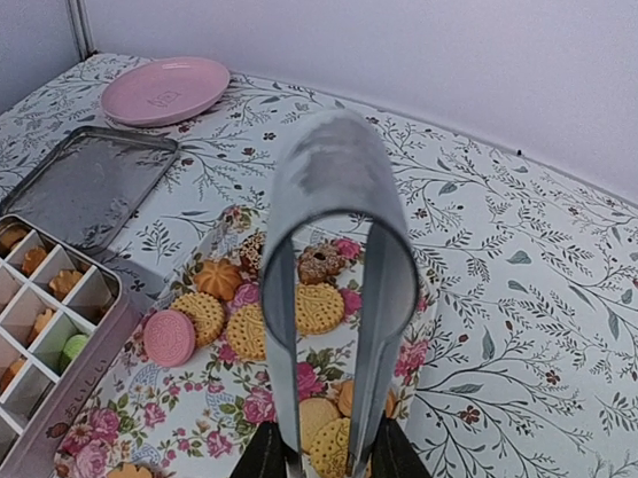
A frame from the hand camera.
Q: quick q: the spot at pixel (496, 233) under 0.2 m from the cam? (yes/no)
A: No.
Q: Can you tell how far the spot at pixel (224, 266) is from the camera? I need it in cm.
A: 32.5 cm.
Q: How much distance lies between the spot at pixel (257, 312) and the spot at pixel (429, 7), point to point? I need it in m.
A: 0.431 m.
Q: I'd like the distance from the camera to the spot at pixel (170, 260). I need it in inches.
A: 13.6 in.
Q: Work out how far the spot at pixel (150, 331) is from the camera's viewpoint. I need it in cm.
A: 27.7 cm.
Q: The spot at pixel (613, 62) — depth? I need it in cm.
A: 37.3 cm.
